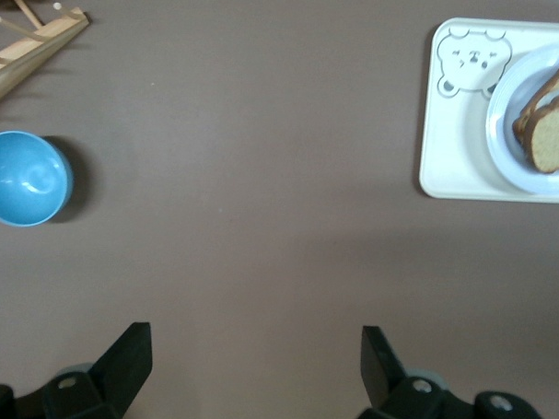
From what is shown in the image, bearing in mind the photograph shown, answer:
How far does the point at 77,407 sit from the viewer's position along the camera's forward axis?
0.091 metres

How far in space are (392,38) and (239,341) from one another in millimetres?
540

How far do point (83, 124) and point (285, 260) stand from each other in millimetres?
378

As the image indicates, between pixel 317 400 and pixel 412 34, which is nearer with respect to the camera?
pixel 412 34

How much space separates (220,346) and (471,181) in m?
0.491

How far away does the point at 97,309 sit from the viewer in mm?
586

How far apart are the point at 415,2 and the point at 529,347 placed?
59.6 cm

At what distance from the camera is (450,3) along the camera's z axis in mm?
531

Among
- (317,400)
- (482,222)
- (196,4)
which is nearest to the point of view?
(196,4)

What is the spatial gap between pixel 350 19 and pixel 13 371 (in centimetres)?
78.9

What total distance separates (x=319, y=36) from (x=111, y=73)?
317mm

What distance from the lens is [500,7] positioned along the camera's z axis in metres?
0.534

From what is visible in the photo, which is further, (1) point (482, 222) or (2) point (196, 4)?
(1) point (482, 222)

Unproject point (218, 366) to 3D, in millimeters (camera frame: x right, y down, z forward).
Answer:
(-103, 268, 604)

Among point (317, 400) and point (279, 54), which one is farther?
point (317, 400)

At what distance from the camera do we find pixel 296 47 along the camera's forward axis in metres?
0.536

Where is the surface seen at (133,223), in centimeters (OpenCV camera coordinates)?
(-23.3, 2.2, 56.8)

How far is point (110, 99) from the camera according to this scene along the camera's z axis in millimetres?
541

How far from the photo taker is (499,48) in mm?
540

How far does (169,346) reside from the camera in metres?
0.597

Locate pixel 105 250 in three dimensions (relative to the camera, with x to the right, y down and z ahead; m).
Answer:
(-0.281, 0.067, 0.573)

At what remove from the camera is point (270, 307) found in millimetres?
591

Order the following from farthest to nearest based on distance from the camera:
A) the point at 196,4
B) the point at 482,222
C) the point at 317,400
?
the point at 317,400, the point at 482,222, the point at 196,4
